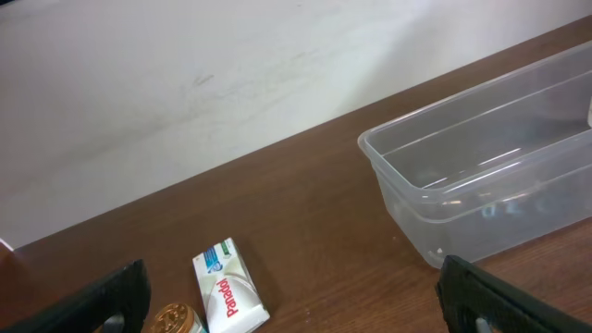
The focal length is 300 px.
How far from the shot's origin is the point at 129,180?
62.4 cm

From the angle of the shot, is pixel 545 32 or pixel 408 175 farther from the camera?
pixel 545 32

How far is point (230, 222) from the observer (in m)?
0.444

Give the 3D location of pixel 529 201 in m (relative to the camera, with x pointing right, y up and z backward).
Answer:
(0.182, -0.026, -0.233)

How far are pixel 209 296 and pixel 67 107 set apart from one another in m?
0.480

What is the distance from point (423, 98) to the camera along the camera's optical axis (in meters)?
0.577

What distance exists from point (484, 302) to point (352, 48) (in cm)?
58.3

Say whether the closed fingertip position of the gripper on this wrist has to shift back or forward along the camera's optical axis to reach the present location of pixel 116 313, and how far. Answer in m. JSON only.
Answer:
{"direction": "back", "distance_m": 0.017}

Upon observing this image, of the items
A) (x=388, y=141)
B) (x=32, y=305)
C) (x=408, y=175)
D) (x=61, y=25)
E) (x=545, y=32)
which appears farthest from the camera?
(x=545, y=32)

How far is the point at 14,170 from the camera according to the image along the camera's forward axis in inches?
22.66

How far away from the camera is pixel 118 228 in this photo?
21.89 inches

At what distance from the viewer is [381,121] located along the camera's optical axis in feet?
1.817

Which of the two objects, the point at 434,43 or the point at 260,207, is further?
the point at 434,43

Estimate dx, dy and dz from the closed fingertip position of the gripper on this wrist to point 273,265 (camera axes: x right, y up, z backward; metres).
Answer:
(-0.026, -0.079, -0.248)

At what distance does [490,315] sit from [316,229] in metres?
0.300

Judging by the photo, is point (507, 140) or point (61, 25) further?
point (61, 25)

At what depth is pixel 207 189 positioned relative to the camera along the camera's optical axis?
56.3 centimetres

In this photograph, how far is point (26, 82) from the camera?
518 millimetres

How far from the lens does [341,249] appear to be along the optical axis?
0.329 meters

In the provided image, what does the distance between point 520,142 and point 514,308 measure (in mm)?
370

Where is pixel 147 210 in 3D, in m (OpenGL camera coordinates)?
(-0.288, -0.083, -0.575)

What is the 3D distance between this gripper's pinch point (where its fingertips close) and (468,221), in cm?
19.1

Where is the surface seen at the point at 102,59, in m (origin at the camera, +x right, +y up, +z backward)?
(-0.343, 0.190, -0.523)

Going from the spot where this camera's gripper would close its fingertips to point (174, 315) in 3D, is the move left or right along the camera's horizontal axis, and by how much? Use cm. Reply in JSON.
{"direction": "left", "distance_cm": 10.5}

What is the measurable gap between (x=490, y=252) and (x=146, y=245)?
0.460m

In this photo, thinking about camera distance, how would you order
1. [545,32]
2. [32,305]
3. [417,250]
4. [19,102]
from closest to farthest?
[417,250]
[32,305]
[19,102]
[545,32]

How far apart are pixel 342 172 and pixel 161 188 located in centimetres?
40.7
